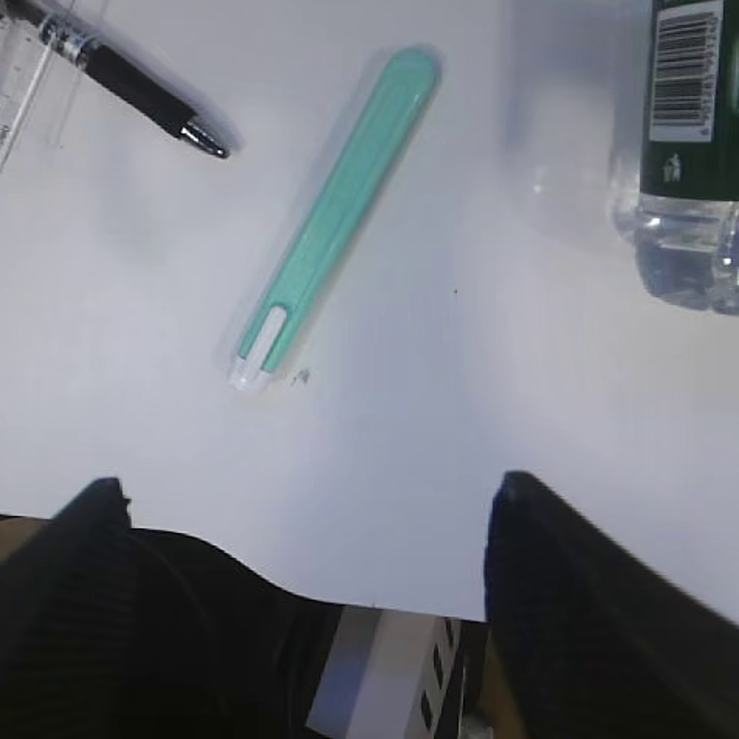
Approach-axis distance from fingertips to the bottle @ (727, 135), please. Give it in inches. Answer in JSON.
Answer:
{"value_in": 3.0}
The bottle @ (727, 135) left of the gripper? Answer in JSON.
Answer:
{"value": false}
